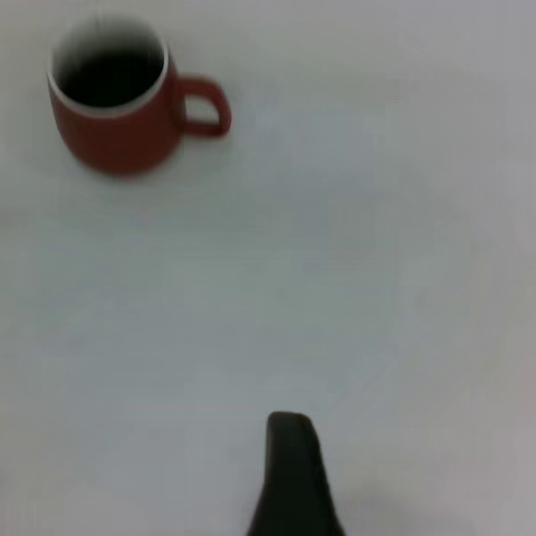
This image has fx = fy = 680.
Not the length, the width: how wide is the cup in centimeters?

9.4 cm

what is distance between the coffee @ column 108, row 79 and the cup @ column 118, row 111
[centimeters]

8.3 cm

